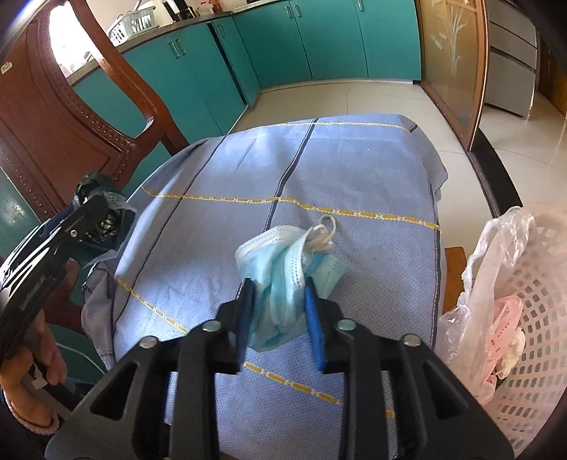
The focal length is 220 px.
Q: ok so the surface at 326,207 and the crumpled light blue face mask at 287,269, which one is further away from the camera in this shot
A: The surface at 326,207.
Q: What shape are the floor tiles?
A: Four-sided, with straight edges
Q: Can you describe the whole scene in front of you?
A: I'm looking down at a blue cloth surface with yellow stitching, and a crumpled light blue cloth item lies on it in front of my gripper. A white basket with a clear plastic bag and something pink in it is on the right, and a hand holding another dark gripper is on the left. Teal cabinets and a pale tiled floor are in the background.
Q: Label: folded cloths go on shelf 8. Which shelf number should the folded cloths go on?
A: They should go on shelf 8.
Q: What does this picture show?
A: It shows a crumpled light blue cloth item on a blue stitched cloth surface, with a white basket beside it and teal cabinets behind.
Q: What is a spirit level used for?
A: It is used to check whether a surface is level or upright.
